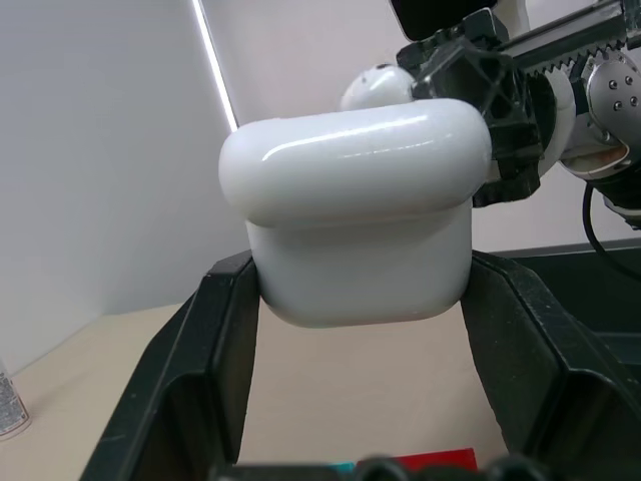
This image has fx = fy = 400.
the spot at x=444, y=116 camera range (mm): 67
the spot at x=274, y=122 depth estimate (mm): 74
lens-to-spot at x=313, y=323 distance (mm): 92
